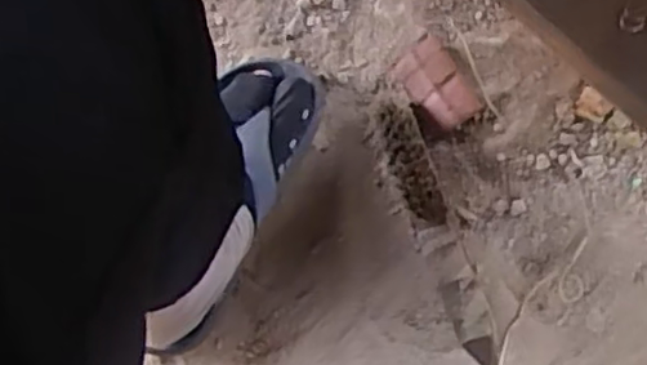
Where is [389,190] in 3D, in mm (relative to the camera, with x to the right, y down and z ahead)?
(56, 6, 680)

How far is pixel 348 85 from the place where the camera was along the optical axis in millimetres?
716

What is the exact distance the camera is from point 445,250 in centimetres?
63.7

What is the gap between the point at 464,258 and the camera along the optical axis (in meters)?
0.636

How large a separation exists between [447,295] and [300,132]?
17.6 cm

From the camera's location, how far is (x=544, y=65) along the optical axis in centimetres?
66.2

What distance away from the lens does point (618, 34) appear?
16.79 inches

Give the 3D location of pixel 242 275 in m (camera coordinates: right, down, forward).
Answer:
(-0.064, 0.077, 0.713)

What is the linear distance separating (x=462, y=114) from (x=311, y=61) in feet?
0.475

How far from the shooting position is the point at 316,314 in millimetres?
683

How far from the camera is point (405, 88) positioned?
2.265 ft

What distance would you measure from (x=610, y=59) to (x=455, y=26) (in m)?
0.275

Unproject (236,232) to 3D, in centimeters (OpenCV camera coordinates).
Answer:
(-6.1, 3.6, 62.1)

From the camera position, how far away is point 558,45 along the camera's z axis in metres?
0.449

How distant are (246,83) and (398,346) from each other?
248 millimetres

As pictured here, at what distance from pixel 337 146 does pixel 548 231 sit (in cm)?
19.0

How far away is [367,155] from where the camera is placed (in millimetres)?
689

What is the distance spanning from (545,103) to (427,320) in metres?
0.202
